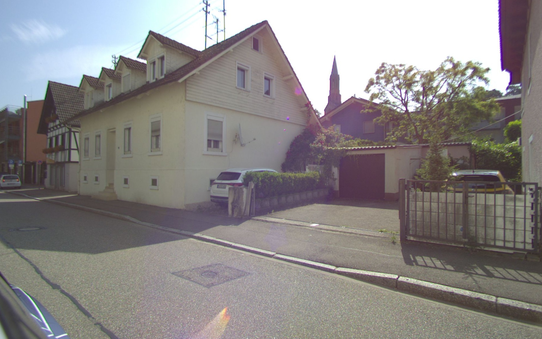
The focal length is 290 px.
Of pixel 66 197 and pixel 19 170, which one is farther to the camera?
pixel 19 170

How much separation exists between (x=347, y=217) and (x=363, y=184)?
5.40 meters

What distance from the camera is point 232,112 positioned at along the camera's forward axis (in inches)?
532

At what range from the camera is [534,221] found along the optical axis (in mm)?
5034

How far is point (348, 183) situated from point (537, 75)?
884cm

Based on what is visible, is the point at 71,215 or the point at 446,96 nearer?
the point at 71,215

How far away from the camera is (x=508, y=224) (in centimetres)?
526

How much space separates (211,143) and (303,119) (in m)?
7.13

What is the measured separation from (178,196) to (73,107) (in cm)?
1910

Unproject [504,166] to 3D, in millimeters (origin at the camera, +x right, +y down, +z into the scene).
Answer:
(13892, -181, 17302)

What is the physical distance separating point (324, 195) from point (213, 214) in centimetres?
563

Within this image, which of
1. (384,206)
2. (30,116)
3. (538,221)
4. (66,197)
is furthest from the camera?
(30,116)

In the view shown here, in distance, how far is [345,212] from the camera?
33.2ft

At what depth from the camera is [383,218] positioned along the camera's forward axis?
8.90 metres

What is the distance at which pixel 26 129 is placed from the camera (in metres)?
36.8

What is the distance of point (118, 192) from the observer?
15580mm

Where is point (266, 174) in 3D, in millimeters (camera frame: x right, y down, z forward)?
(-166, 194, 10533)

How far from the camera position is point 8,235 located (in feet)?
22.8

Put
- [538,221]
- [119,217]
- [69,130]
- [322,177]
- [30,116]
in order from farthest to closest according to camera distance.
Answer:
[30,116] > [69,130] > [322,177] > [119,217] > [538,221]

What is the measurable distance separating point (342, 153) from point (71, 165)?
21456 mm

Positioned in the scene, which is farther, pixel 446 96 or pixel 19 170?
pixel 19 170

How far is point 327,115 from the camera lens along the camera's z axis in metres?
31.1

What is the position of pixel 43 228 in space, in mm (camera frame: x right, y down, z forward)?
(-6395, 1619, 7996)
